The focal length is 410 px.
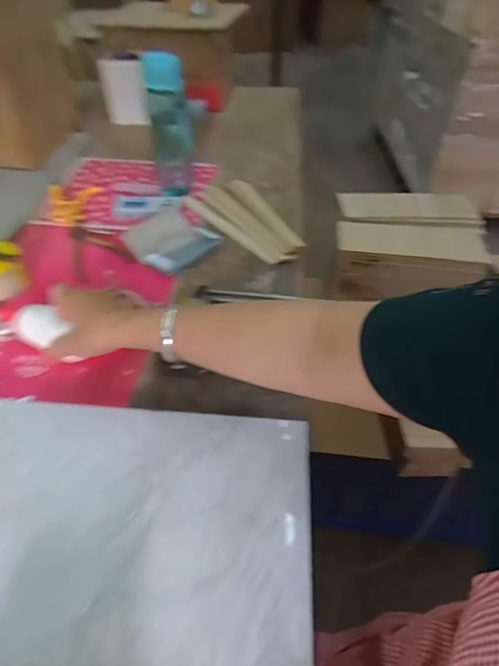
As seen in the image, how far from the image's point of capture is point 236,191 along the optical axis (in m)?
0.829

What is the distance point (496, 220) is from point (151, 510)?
1.961 metres

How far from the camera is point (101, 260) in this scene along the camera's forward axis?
692 mm

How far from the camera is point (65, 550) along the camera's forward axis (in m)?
0.374

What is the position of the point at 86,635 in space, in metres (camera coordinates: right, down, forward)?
(-0.131, 0.244, 0.328)

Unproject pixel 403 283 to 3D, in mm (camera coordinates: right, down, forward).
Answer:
(310, -99, 816)

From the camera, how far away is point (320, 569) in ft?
3.188

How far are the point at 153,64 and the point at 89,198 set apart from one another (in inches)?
11.11

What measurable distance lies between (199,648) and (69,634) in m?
0.106

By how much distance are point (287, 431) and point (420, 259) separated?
0.501 m

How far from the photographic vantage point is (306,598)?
349 millimetres

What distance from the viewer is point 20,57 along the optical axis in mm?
766

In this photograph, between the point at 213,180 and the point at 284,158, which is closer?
the point at 213,180

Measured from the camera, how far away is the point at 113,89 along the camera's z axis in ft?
3.660

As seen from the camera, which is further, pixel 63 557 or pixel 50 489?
pixel 50 489

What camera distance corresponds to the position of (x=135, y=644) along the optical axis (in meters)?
0.325

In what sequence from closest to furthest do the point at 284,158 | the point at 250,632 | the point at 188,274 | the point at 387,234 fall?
the point at 250,632
the point at 188,274
the point at 387,234
the point at 284,158

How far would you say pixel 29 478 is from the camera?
42.2 cm

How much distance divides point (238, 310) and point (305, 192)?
1341mm

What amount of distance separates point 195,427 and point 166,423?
33 millimetres

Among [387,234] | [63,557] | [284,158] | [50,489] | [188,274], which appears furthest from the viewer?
[284,158]

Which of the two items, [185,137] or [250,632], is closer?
[250,632]

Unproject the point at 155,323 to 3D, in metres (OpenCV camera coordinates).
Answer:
(-0.100, -0.010, 0.432)
